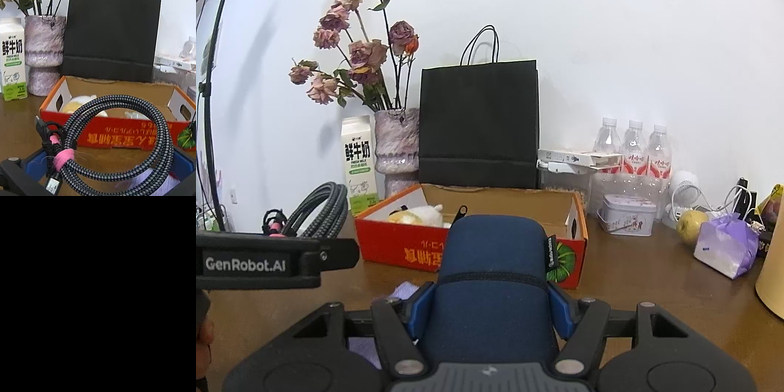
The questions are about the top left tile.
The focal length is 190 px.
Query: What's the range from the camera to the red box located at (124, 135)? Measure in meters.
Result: Estimated at 0.342m.
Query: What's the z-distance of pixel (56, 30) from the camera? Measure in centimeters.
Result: About 51.2cm from the camera.
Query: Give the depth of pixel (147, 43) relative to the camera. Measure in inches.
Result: It's about 19.8in away.
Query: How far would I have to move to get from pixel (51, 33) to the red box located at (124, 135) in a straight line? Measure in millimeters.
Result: It's about 342mm.
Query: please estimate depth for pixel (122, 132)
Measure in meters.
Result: I'd estimate 0.340m.
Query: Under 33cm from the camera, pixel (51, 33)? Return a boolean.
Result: False
